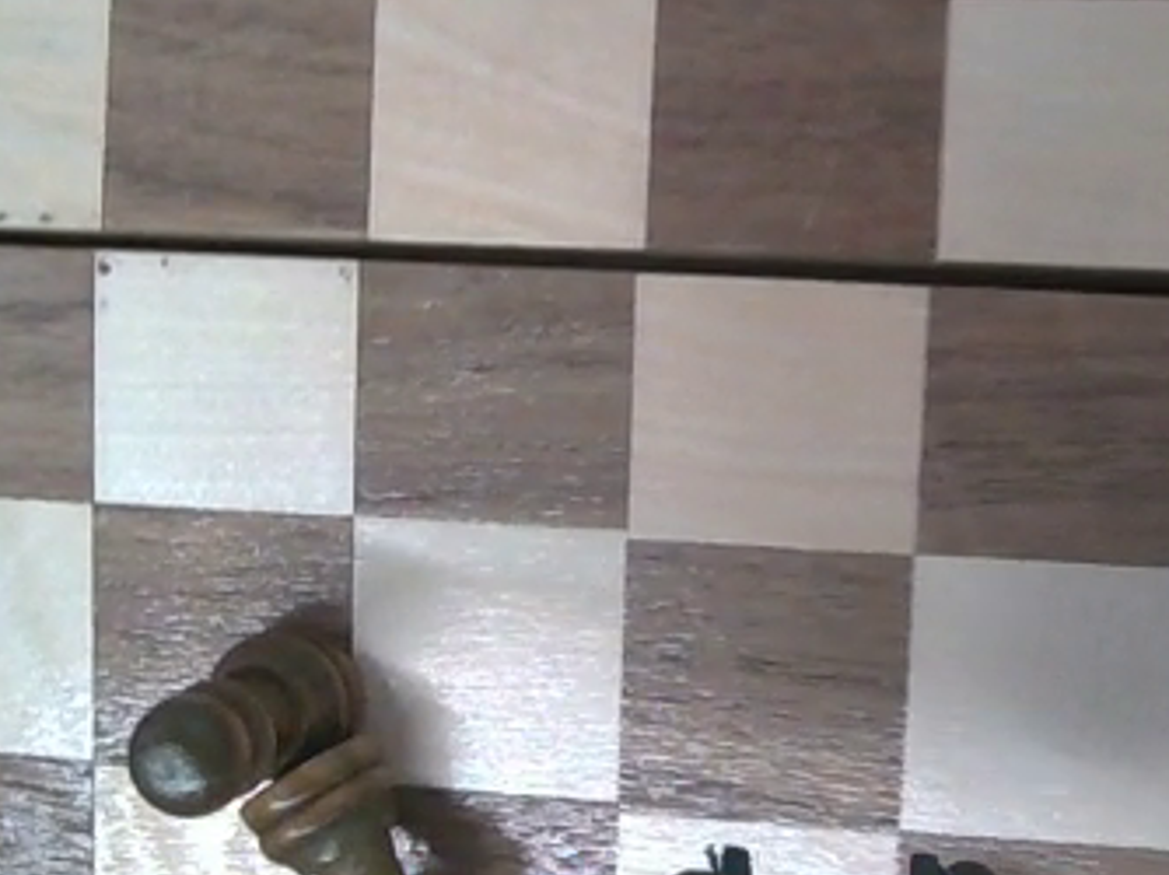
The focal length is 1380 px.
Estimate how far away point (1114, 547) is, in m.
0.142
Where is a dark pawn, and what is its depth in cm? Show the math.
Location: (285, 694)
Opposite edges: (213, 666), (271, 770)
Apparent size = √((271 − 213)² + (770 − 666)²) = 119 px
Real size ≈ 1.2 cm
Depth = focal length × real size ÷ apparent size = 1380 × 1.2 ÷ 119 = 13.9 cm
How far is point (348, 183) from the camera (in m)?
0.148
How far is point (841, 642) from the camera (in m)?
0.146
